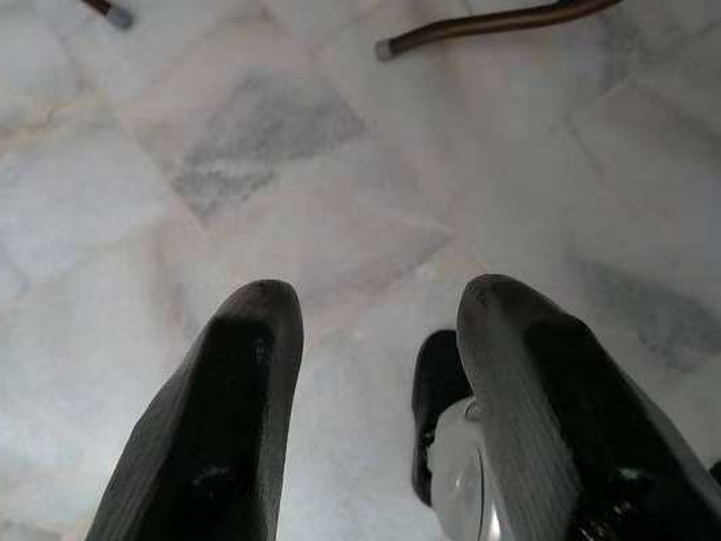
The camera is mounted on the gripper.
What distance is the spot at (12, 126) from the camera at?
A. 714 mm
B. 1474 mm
A

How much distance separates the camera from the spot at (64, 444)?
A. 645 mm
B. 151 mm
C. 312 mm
A

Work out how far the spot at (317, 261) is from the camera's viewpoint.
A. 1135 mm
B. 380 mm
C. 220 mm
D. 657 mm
D

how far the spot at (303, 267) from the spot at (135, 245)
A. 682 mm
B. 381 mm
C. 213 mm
C

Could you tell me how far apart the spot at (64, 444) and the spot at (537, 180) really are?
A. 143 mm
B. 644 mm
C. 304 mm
B

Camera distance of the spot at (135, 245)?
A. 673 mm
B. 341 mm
A

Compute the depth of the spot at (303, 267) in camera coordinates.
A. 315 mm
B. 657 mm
B

